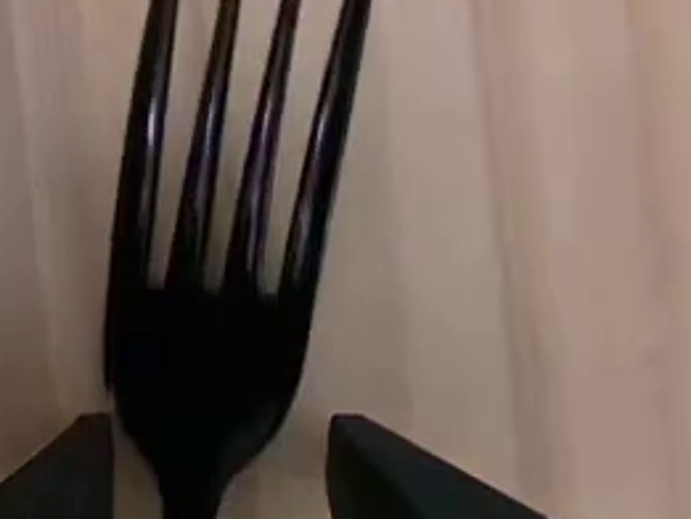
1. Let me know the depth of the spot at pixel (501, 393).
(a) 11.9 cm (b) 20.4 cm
(a) 11.9 cm
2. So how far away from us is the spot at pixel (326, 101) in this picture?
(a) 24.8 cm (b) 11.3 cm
(b) 11.3 cm
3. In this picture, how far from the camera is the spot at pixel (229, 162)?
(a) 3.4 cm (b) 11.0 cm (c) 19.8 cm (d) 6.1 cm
(b) 11.0 cm
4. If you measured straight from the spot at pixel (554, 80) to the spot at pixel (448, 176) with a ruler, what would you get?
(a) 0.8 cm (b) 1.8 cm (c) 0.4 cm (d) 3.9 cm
(b) 1.8 cm
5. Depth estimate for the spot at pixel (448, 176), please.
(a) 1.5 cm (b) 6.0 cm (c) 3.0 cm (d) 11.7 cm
(d) 11.7 cm
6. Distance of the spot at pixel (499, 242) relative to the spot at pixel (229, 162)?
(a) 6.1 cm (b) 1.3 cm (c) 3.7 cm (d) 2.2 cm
(c) 3.7 cm
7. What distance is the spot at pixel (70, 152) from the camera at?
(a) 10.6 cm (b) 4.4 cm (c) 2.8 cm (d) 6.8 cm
(a) 10.6 cm
